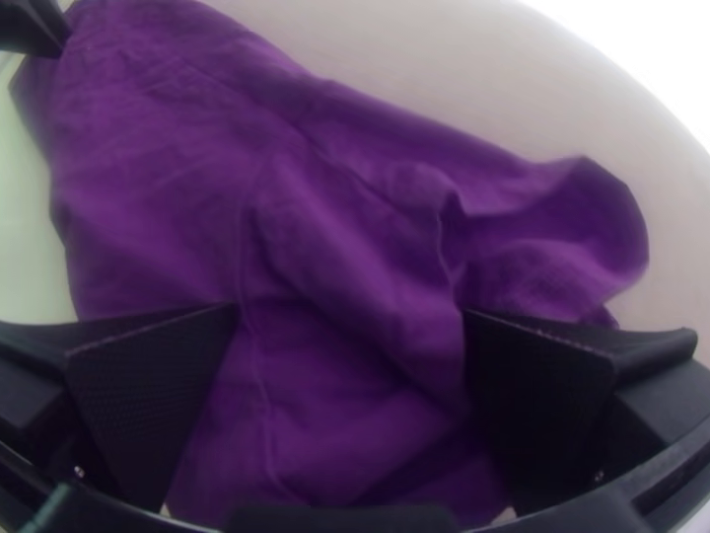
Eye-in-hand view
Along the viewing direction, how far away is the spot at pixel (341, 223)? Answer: 11.3 centimetres
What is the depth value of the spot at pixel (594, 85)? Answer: 15.3 centimetres
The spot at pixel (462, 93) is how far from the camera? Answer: 16.0 centimetres
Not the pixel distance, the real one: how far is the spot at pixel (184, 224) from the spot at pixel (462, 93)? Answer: 15.3 centimetres
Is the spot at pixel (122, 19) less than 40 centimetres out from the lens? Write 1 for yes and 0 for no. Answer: 1
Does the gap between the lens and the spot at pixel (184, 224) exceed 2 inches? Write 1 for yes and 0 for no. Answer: 1
